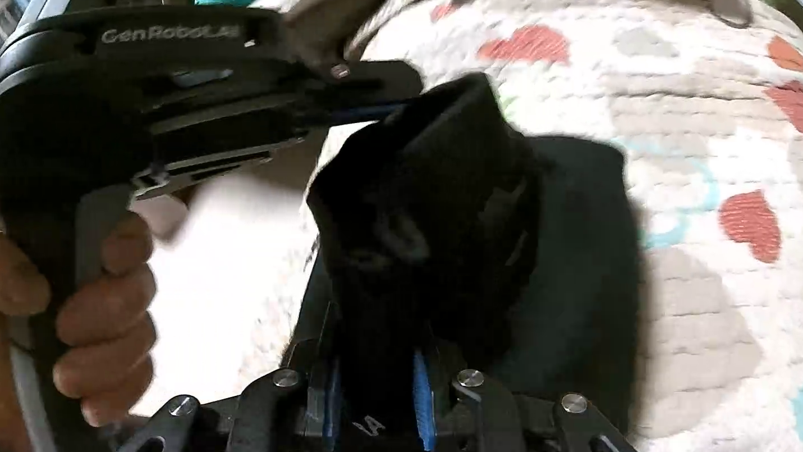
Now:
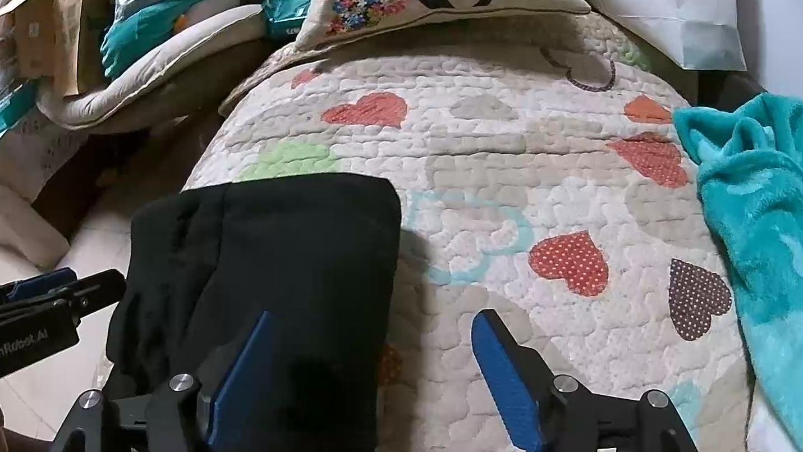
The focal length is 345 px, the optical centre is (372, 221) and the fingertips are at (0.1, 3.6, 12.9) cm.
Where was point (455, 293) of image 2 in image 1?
[659, 257]
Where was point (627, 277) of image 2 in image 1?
[793, 243]
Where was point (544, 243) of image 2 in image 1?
[728, 202]
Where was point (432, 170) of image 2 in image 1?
[614, 113]
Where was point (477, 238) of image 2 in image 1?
[671, 193]
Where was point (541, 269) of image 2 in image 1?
[728, 231]
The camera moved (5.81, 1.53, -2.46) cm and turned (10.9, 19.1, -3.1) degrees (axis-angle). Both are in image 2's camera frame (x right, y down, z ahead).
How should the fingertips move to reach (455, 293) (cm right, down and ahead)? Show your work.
Match in image 1: (659, 257)
Lens distortion: too large to triangulate
Depth by eye ~ 21.8 cm
Right of the camera ~ 5.4 cm
Down from the camera ~ 4.7 cm
Offset = (right, down, depth) - fingertips = (5.4, 4.7, 21.8) - (0.1, 3.6, 12.9) = (5.3, 1.1, 8.9) cm
Would closing now pinch that exact spot? no
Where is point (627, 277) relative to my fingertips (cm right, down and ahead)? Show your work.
Match in image 1: (793, 243)
Lens distortion: too large to triangulate
Depth by eye ~ 20.1 cm
Right of the camera ~ 18.8 cm
Down from the camera ~ 4.1 cm
Offset = (right, down, depth) - fingertips = (18.8, 4.1, 20.1) - (0.1, 3.6, 12.9) = (18.7, 0.5, 7.2) cm
Would closing now pinch that exact spot? no
